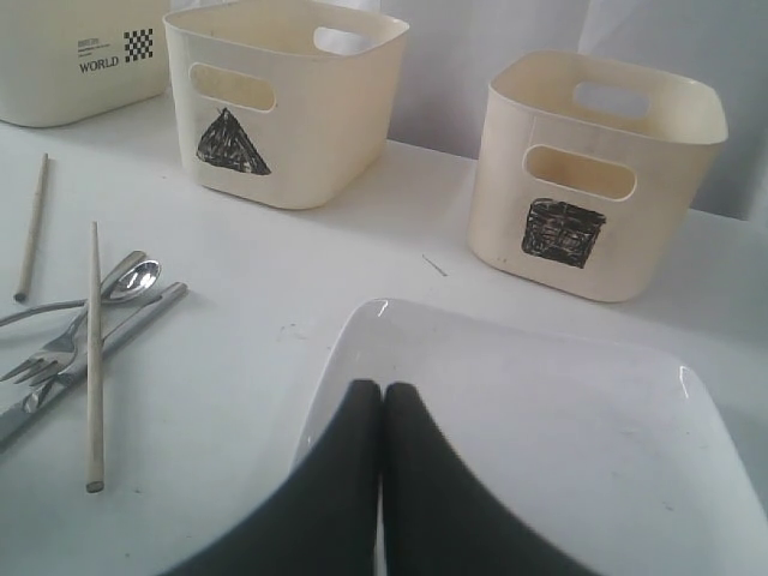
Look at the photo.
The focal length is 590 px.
Operator: Shift the hand to face the chopstick at (94, 485): how much over and up or down (centimetres)? Leave out the unit. Use signs: + is right and up.
Robot: -13.9, -13.4
Operator: Relative to where the hand is now, is the white plate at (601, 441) left or right?
Robot: right
Operator: Compute the distance along the gripper's forward axis from the finger tips to the chopstick at (94, 485). In centimetres, please. Leave out the unit.
Robot: 13.6
Operator: Depth to the white plate, please. In centimetres, please. Leave out the unit.
Robot: 35.8
Operator: you need to point at the white plate - up or down in your camera picture?
Robot: down
